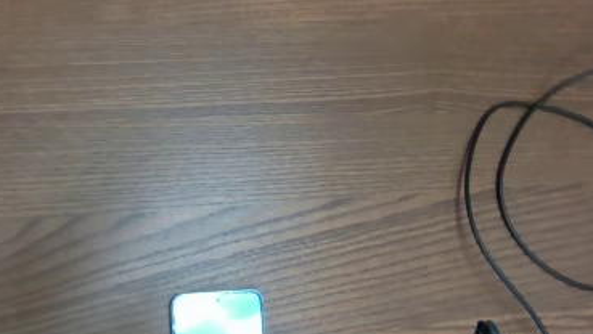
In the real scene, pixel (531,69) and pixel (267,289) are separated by 14.9 inches, point to point.
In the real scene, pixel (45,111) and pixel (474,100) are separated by 16.6 inches, point to point.
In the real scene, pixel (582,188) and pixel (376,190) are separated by 9.2 inches, point to point.
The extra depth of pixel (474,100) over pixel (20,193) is 6.7 inches.
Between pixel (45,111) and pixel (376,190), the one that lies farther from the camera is pixel (376,190).
